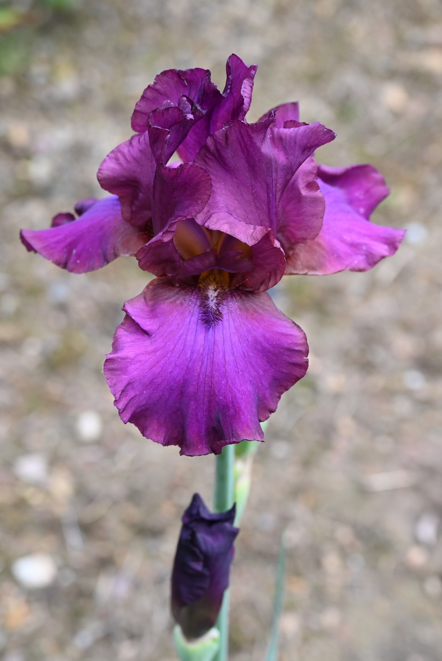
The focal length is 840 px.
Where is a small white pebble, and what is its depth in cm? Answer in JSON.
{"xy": [34, 570], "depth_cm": 58.0}
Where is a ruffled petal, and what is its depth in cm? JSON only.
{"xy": [202, 365], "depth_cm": 28.6}
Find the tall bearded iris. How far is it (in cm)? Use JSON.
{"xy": [217, 254], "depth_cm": 31.0}
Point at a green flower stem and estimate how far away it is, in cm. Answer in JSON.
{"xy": [224, 480], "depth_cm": 33.9}
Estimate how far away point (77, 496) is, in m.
0.626
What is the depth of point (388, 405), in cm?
70.2
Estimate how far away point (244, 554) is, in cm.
61.2
